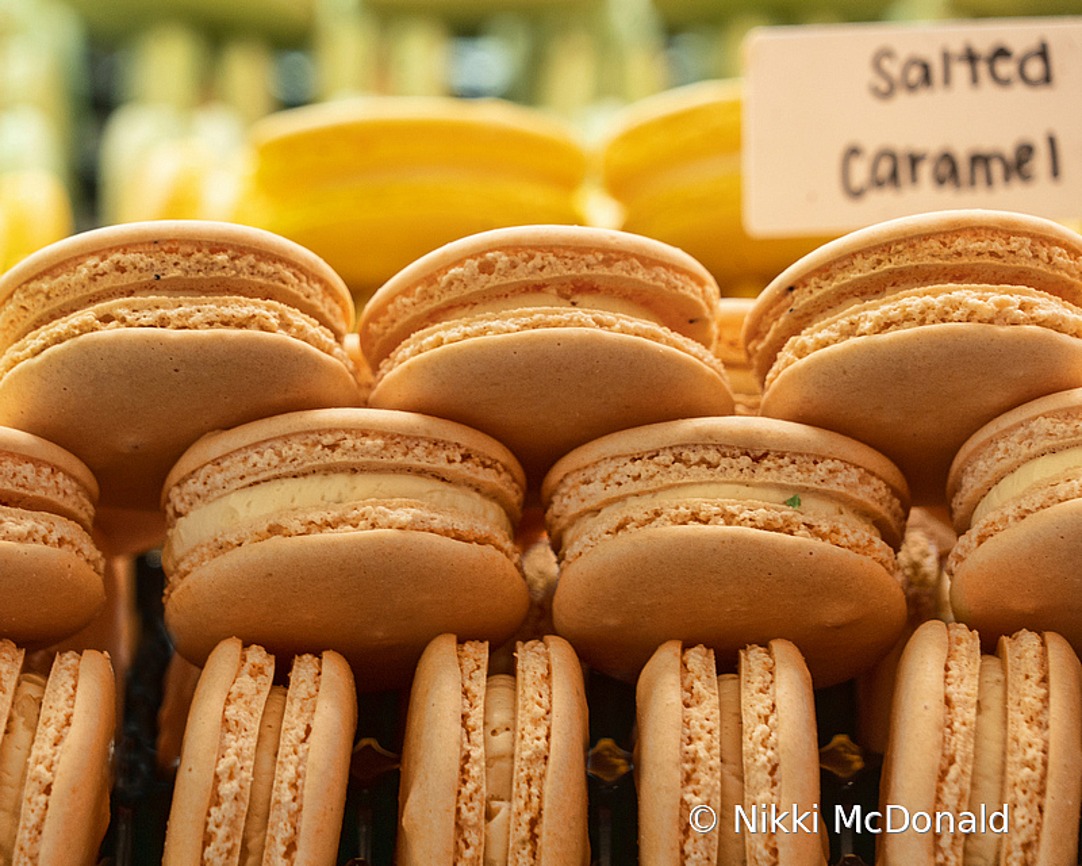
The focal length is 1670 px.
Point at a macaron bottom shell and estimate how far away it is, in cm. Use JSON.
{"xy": [553, 387], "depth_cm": 21.0}
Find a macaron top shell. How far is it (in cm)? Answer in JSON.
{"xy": [543, 283], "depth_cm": 21.4}
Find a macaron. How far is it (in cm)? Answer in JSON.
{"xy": [548, 337], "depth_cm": 20.5}
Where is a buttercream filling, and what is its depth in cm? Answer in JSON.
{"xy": [322, 499], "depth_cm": 20.9}
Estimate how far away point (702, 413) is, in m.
0.216
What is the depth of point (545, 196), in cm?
28.4
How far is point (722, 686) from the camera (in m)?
0.205
